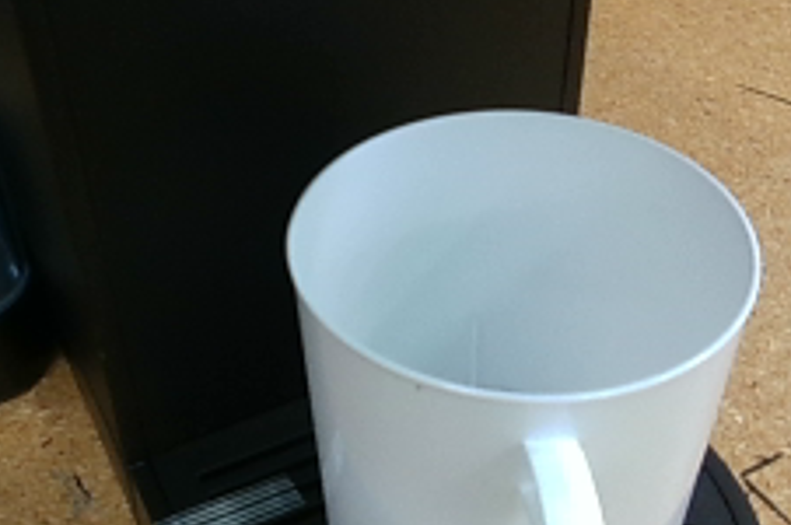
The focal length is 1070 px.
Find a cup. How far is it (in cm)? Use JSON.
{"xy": [526, 285], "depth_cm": 21.6}
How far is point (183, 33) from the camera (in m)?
0.190
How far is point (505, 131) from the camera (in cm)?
19.9
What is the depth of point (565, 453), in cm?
14.5
